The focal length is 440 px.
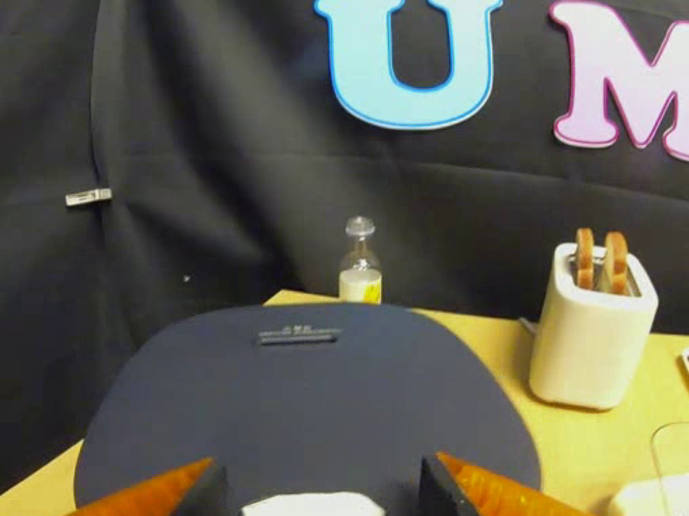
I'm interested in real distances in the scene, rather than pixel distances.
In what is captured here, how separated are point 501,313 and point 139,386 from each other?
66.4cm

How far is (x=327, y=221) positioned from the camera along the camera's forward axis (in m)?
0.774

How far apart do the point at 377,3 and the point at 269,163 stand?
396 millimetres

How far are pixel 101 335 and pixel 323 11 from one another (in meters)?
0.899

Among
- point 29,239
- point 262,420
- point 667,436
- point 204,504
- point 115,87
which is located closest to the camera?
point 204,504

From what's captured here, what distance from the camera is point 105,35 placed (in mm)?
740

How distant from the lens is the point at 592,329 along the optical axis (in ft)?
1.343

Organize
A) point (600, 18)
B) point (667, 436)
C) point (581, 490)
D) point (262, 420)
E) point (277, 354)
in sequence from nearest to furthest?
point (262, 420), point (277, 354), point (581, 490), point (667, 436), point (600, 18)

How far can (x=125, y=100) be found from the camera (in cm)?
79.9

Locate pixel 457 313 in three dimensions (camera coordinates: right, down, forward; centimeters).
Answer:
(20.6, 11.3, 76.3)

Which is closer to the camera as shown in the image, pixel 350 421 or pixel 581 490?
pixel 350 421

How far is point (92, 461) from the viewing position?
0.149m

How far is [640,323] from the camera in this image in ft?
1.256

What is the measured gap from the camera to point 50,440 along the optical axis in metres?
0.693

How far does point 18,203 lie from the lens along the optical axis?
0.641 meters

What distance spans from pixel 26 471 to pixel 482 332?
0.956m

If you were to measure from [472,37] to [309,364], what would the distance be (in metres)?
0.679

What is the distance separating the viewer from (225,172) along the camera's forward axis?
79.3 centimetres

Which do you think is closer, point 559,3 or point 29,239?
point 559,3

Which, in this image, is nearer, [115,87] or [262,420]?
[262,420]

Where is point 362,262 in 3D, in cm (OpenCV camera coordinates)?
(2.7, 0.7, 63.8)

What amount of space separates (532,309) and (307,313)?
56.9 cm

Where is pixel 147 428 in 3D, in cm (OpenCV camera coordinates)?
(-9.3, 9.2, 17.5)
